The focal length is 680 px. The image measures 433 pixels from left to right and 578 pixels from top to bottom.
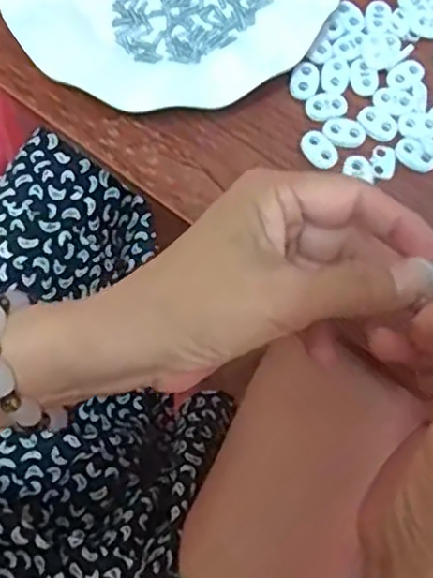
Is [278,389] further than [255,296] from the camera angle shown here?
Yes

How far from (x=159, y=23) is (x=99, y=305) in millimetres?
196

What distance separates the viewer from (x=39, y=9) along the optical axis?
1.185 feet

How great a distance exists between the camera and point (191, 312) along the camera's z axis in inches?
9.81

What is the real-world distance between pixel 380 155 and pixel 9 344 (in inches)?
8.56

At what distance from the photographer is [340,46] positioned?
376 mm

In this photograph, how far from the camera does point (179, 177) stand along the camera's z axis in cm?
36.4

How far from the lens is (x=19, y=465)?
451mm

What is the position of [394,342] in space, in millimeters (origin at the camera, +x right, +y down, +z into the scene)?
(68, 20, 266)

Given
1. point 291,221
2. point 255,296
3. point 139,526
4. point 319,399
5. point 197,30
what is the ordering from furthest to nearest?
point 139,526 > point 197,30 > point 319,399 > point 291,221 > point 255,296

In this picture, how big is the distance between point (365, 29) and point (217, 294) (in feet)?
0.710

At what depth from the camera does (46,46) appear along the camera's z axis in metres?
0.350

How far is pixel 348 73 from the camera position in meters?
0.373

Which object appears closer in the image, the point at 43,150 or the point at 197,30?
the point at 197,30

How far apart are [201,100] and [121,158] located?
0.053 metres

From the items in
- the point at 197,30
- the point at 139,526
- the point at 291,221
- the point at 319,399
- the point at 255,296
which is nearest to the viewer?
the point at 255,296

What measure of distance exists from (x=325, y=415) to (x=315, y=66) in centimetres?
18.8

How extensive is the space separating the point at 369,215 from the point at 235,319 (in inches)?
2.95

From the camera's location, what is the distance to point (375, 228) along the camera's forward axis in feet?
0.907

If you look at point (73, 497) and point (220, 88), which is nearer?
point (220, 88)

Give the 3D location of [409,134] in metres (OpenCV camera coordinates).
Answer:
(0.105, -0.084, 0.366)

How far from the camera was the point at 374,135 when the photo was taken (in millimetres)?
365

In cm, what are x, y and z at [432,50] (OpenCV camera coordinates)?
(12.4, -13.7, 37.9)
